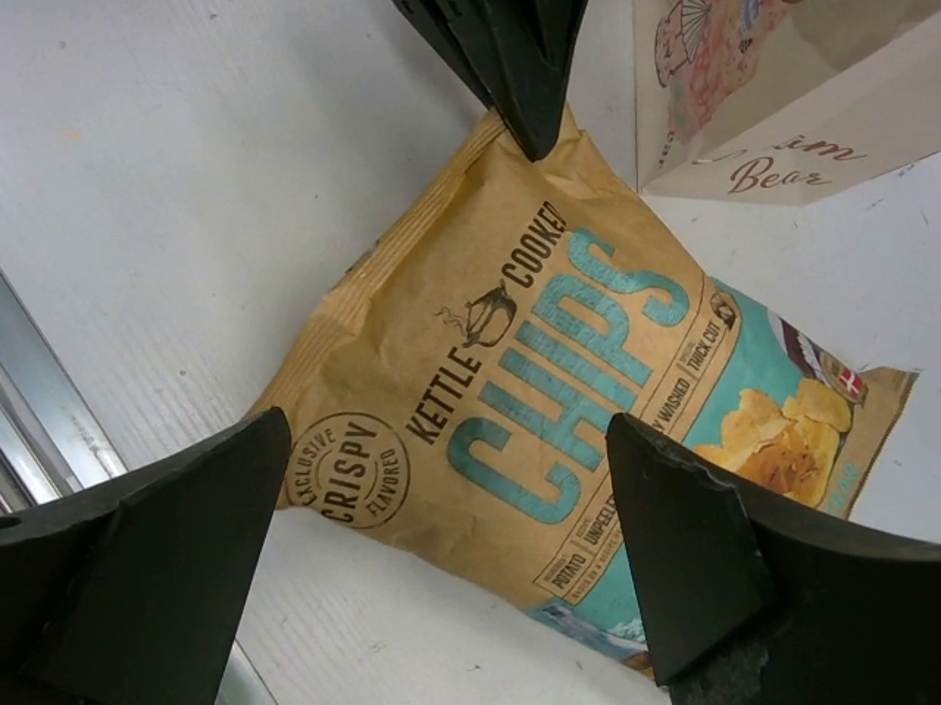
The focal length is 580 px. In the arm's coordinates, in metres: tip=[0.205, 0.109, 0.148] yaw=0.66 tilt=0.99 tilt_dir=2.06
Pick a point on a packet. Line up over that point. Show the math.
Packet: at (527, 307)
Where the gripper would land: (408, 418)
Offset right in the image ≈ 0.043 m
Offset up in the image ≈ 0.042 m
Image right, in the arm's axes = (cos(yaw), sin(yaw)) = (cos(0.66), sin(0.66)) = (0.790, 0.613)
Image up, in the arm's axes = (-sin(yaw), cos(yaw)) = (-0.613, 0.790)
Move = offset right × image right + offset up × image up = 0.043 × (0.790, 0.613) + 0.042 × (-0.613, 0.790) = (0.008, 0.060) m
New position = tip + move = (0.205, 0.109) + (0.008, 0.060) = (0.213, 0.169) m
Length of the move = √(0.008² + 0.060²) = 0.061 m
Already lined up (within 0.02 m)? 0.061 ≥ 0.02, so no
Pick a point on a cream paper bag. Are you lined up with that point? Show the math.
Cream paper bag: at (775, 102)
Where the gripper would land: (408, 418)
Offset right in the image ≈ 0.125 m
Offset up in the image ≈ 0.116 m
Image right, in the arm's axes = (cos(yaw), sin(yaw)) = (cos(0.66), sin(0.66)) = (0.790, 0.613)
Image up, in the arm's axes = (-sin(yaw), cos(yaw)) = (-0.613, 0.790)
Move = offset right × image right + offset up × image up = 0.125 × (0.790, 0.613) + 0.116 × (-0.613, 0.790) = (0.028, 0.168) m
New position = tip + move = (0.205, 0.109) + (0.028, 0.168) = (0.233, 0.277) m
Length of the move = √(0.028² + 0.168²) = 0.170 m
Lined up (within 0.02 m)? 0.170 ≥ 0.02, so no
